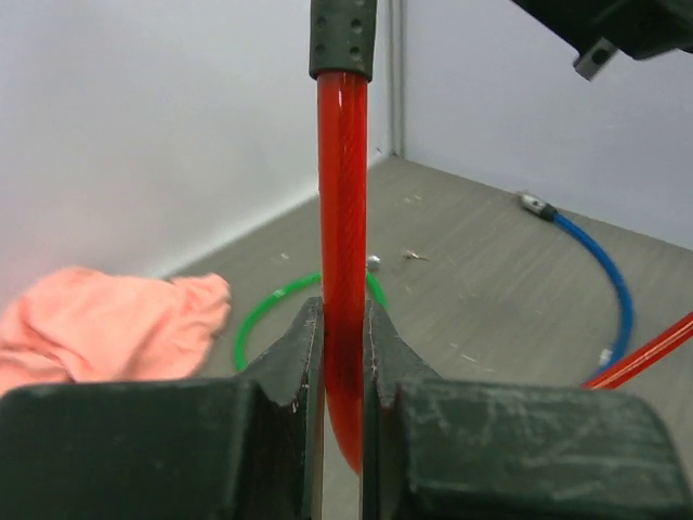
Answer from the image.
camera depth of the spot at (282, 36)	0.687m
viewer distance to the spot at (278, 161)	0.776m
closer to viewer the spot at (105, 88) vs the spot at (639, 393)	the spot at (639, 393)
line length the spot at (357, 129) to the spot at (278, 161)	0.698m
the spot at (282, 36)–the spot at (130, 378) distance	0.559m
